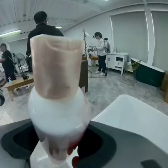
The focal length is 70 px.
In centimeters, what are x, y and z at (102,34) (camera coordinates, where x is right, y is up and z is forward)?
(109.1, 249.4, 330.5)

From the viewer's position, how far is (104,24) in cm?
299.1

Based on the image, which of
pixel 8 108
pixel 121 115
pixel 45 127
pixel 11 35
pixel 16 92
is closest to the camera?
pixel 45 127

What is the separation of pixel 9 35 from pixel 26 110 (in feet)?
16.57

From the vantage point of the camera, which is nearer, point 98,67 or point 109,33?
point 109,33

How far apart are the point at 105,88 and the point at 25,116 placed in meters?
2.02

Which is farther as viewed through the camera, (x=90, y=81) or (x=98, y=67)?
(x=98, y=67)

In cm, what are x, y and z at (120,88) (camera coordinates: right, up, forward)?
(103.3, -11.1, 203.2)

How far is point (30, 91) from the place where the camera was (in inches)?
67.00

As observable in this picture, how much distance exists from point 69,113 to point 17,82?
6.836ft

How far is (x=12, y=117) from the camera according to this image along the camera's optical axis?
830 mm

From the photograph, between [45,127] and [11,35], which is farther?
[11,35]

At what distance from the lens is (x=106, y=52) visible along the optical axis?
2465mm

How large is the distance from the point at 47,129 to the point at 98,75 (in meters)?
2.89

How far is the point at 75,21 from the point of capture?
355.7cm

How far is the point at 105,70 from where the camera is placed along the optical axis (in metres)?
2.85

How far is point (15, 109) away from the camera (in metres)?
1.02

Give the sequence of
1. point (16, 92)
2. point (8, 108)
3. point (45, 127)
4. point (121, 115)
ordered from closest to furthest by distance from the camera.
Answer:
point (45, 127), point (121, 115), point (8, 108), point (16, 92)

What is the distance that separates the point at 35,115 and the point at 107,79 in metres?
2.61

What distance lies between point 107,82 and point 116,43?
2170 mm

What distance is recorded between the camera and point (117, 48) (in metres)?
3.20

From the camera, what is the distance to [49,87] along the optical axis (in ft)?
0.19

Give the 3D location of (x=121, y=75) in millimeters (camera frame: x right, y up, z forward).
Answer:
(1532, 327, 2873)
